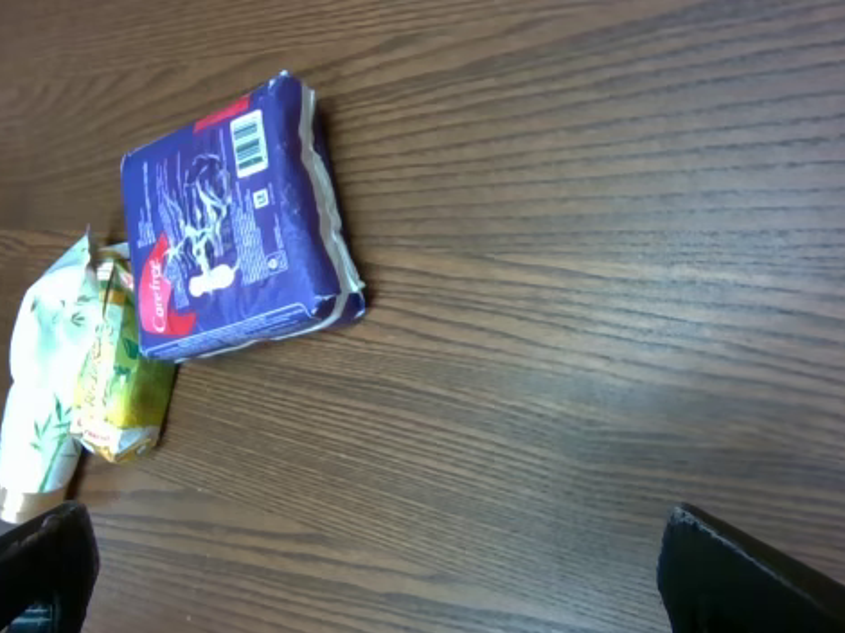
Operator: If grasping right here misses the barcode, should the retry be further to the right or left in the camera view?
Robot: left
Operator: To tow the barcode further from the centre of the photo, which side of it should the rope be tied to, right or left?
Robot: left
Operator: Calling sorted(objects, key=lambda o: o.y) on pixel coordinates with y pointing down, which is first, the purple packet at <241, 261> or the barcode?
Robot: the barcode
